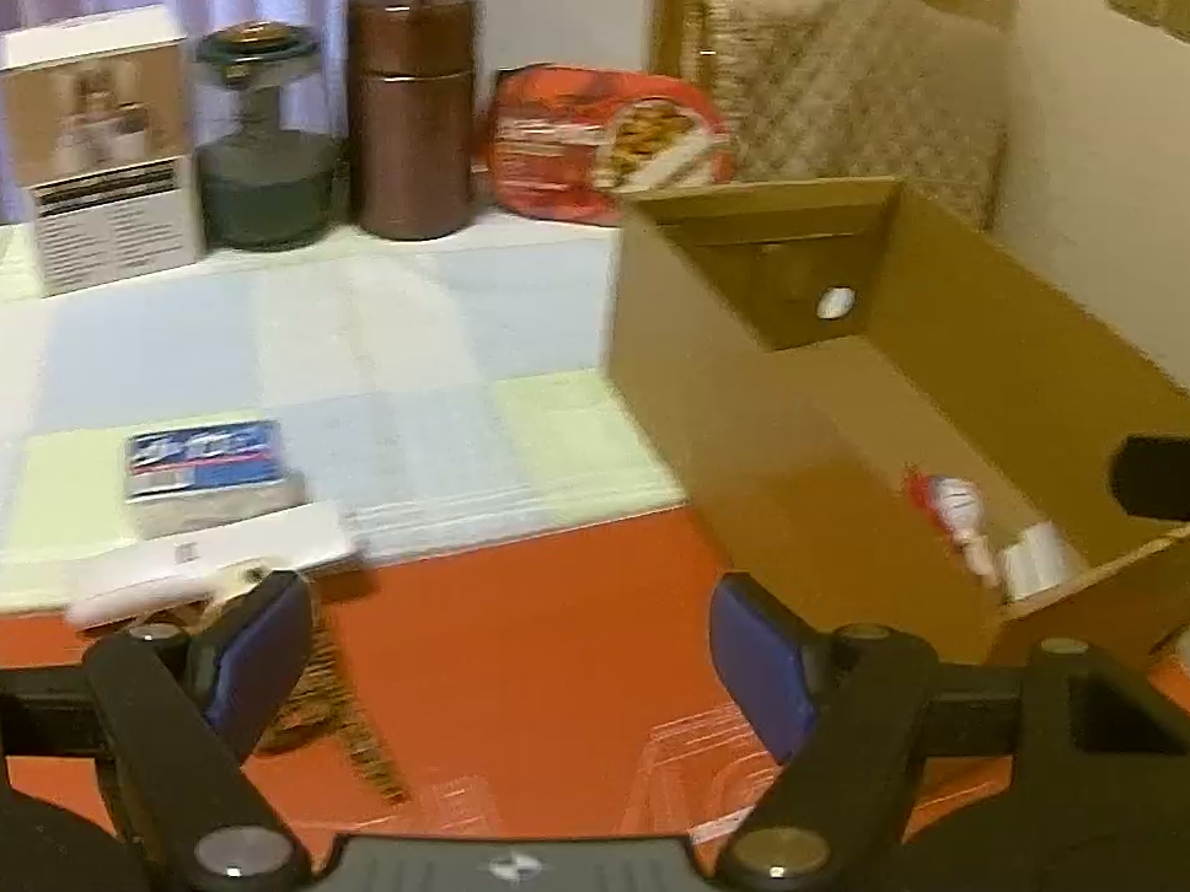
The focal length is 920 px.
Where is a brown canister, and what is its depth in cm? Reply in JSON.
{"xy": [412, 107], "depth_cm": 67.6}
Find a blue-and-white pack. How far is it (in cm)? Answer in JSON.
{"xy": [213, 461], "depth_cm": 43.4}
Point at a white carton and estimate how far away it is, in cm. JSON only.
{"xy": [102, 144], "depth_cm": 59.0}
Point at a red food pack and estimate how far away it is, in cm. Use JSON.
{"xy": [606, 144], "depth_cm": 73.9}
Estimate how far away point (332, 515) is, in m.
0.427
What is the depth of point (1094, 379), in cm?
43.7
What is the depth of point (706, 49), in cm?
79.7
